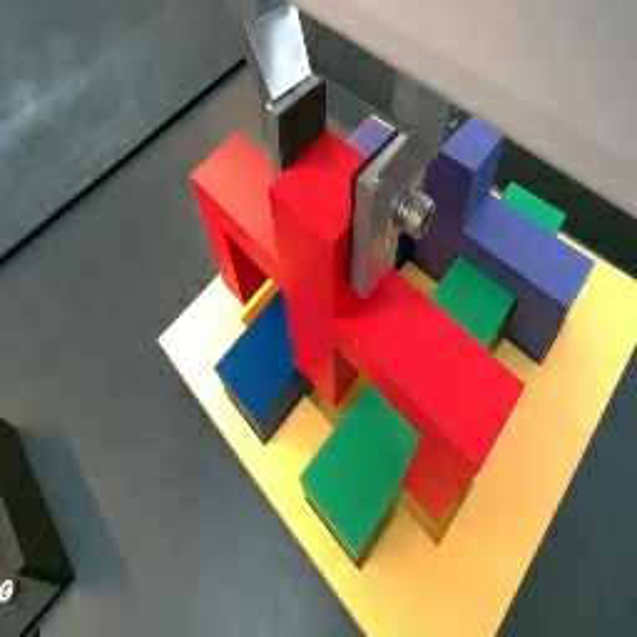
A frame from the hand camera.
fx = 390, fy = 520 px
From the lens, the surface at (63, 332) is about 0.34m away.
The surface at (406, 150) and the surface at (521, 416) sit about 0.16m from each other.
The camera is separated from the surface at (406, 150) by 0.11m.
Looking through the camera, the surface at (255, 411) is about 0.21m away.
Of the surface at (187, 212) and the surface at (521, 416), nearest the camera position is the surface at (521, 416).
